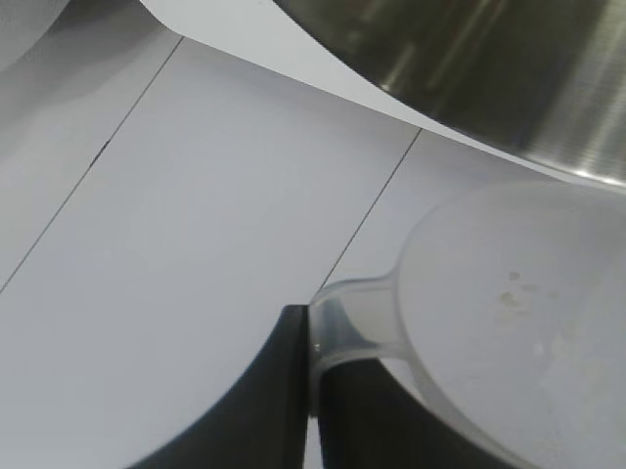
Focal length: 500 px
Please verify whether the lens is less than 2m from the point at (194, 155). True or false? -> true
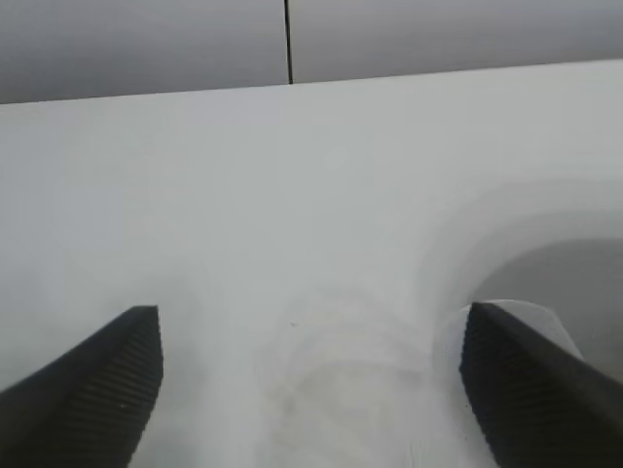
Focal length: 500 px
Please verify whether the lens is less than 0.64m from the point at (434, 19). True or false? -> true
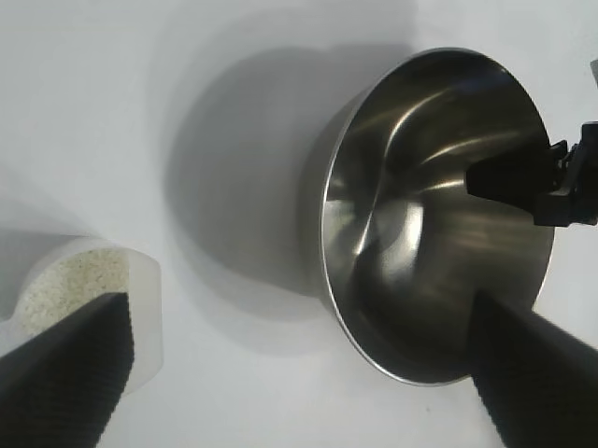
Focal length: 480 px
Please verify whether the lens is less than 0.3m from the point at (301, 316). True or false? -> false
